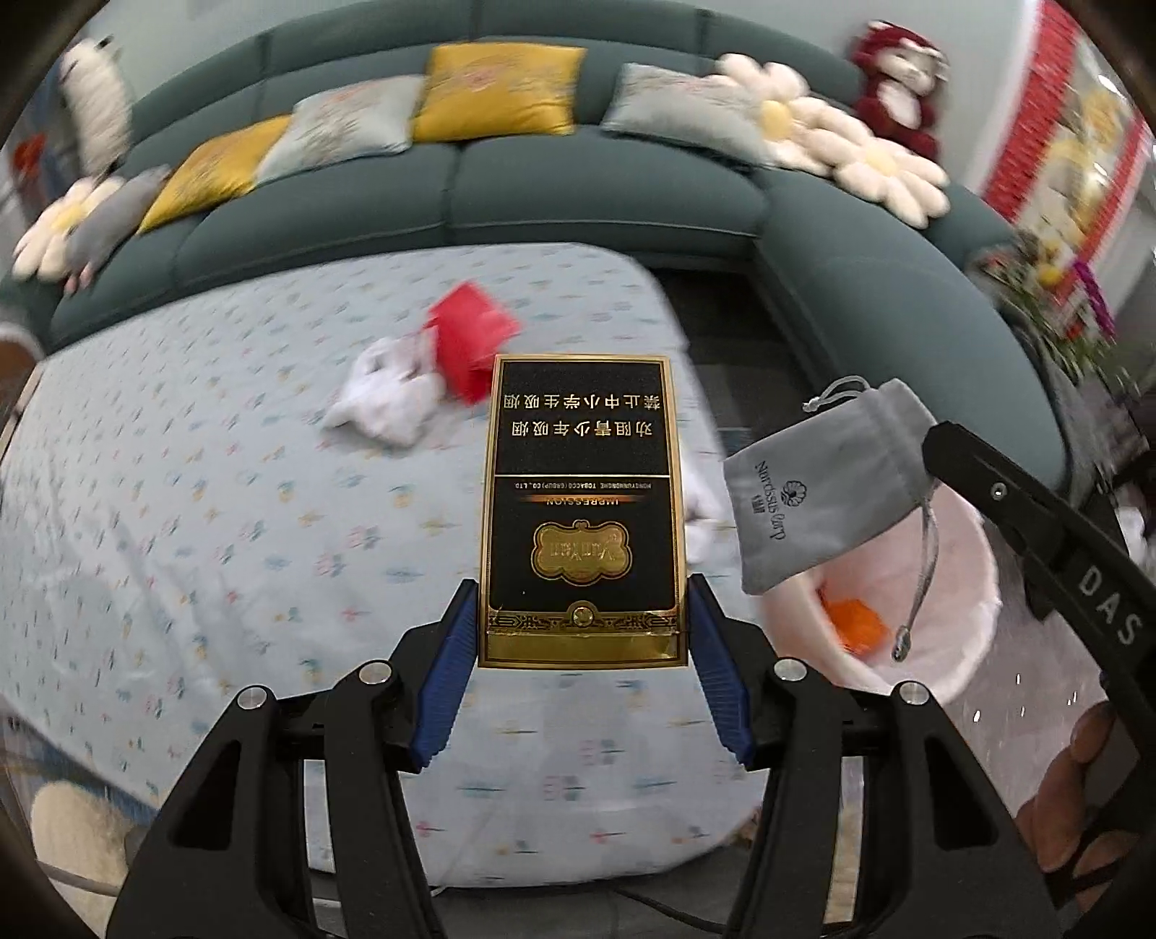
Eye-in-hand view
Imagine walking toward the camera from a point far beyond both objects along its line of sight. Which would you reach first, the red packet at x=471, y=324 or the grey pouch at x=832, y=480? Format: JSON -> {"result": "the red packet"}
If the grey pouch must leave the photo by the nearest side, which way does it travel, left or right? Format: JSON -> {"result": "right"}
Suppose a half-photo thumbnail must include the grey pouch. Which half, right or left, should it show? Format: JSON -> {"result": "right"}
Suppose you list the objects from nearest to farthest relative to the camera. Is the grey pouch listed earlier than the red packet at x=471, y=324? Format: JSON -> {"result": "yes"}
